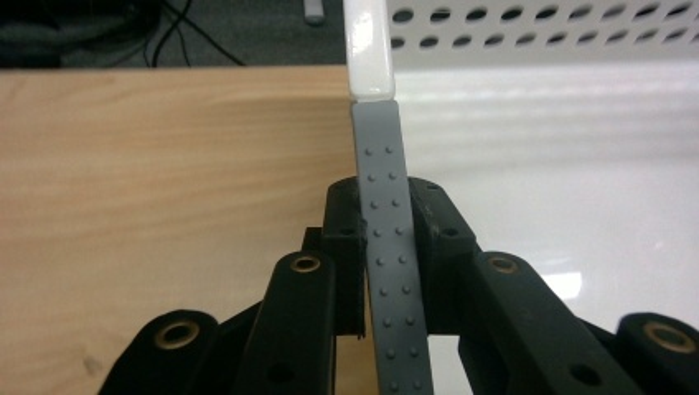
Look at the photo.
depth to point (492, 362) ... 6.2 centimeters.
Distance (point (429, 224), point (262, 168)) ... 16.5 centimeters.
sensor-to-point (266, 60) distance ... 123.2 centimeters.
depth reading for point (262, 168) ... 22.5 centimeters.
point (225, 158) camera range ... 22.6 centimeters.
